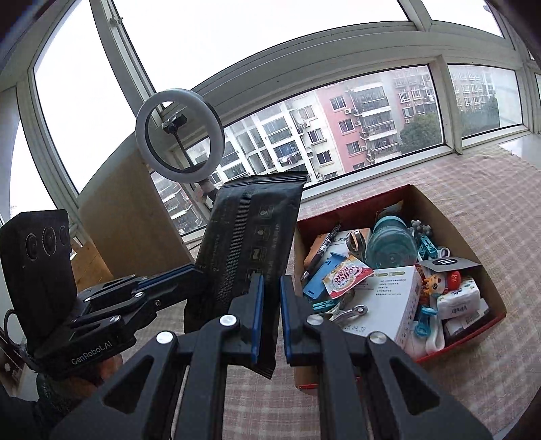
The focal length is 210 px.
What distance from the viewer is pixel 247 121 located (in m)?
0.549

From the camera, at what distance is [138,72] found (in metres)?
0.426

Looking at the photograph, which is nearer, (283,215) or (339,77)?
(283,215)

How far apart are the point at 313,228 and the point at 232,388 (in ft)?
1.090

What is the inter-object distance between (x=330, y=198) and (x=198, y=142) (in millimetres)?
431

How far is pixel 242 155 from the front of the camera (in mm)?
614

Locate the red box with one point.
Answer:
(496,294)

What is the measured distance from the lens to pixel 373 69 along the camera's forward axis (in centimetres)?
39.8

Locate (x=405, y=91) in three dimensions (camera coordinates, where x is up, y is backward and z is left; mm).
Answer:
(406, -433, -408)

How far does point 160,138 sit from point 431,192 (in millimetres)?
750

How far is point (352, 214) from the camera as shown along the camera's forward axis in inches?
14.85

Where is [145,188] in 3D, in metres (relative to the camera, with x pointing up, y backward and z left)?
(0.116, -0.558, 0.393)

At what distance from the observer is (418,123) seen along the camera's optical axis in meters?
0.483

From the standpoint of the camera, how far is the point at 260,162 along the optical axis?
0.627 meters

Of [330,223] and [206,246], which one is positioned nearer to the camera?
[206,246]

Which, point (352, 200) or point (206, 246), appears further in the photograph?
point (352, 200)

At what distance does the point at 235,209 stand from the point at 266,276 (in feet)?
0.190

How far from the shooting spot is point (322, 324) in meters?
0.075
